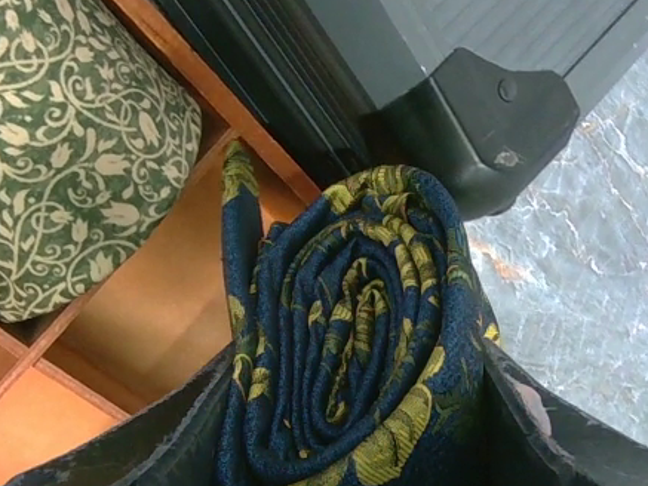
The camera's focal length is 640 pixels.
Along the camera's viewing axis, the surface at (76,249) is 14.7 cm out.
Ranking the surface at (227,33) and the surface at (223,369) by depth, the farther comes out as the surface at (227,33).
In the real scene, the surface at (45,236) and the surface at (76,249) are separated by 0.7 cm, point to point.
As far as I can tell, the surface at (215,8) is 17.9 cm from the camera.
From where the picture was taken, the surface at (45,236) is about 14.4 cm away.
Of the two, the surface at (592,396) and the surface at (420,381), the farther is the surface at (592,396).
